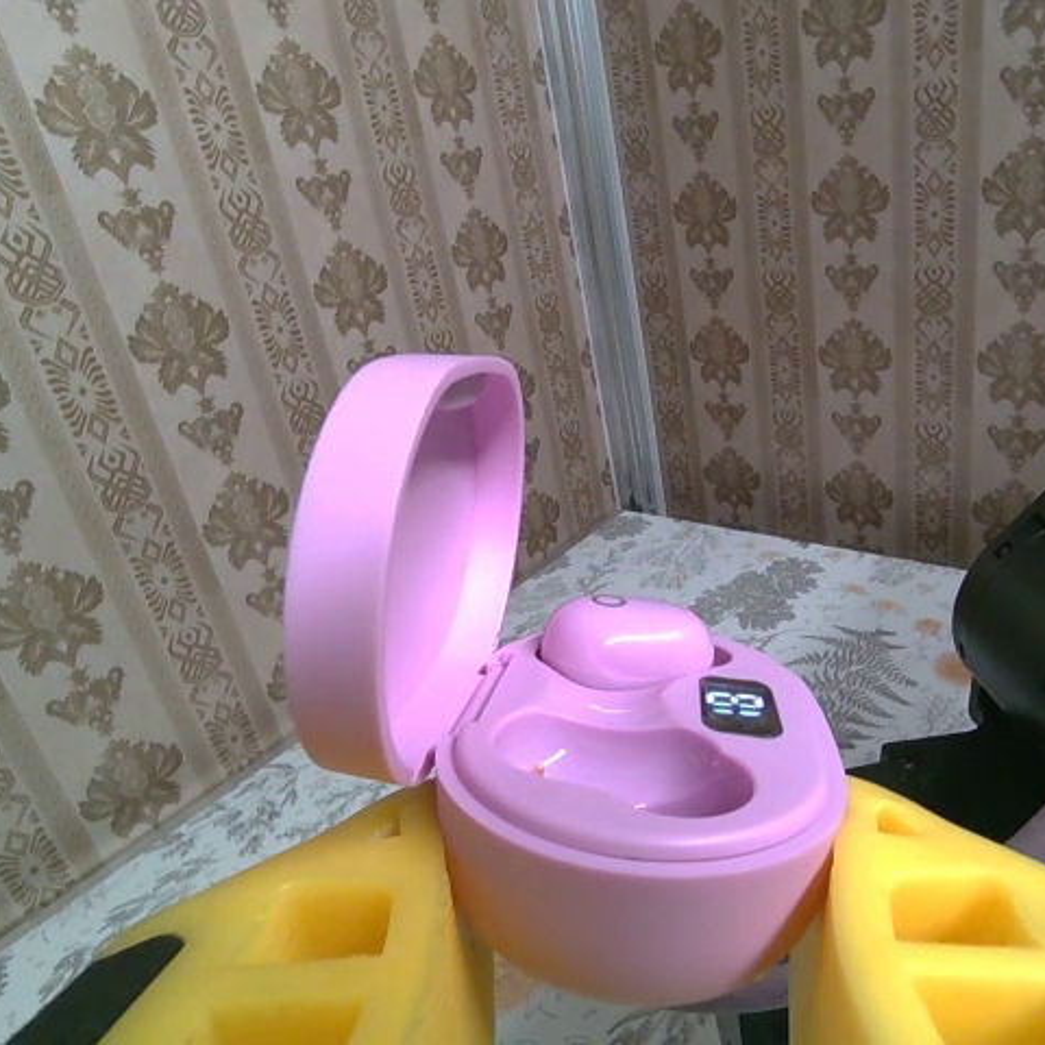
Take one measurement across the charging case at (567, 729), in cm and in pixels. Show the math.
Real size ~ 5.6 cm
Edge pixels: (313, 455), (780, 960)
Size in pixels = sqrt((780 - 313)**2 + (960 - 455)**2) = 688 px
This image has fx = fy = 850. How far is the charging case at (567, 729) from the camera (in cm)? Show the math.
Depth = focal length * real size / size in pixels = 850 * 5.6 / 688 = 6.9 cm
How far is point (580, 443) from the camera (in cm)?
90.5
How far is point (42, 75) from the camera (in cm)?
47.9
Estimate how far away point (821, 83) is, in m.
0.68
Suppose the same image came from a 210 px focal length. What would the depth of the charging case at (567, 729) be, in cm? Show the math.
Depth = focal length * real size / size in pixels = 210 * 5.6 / 688 = 1.7 cm
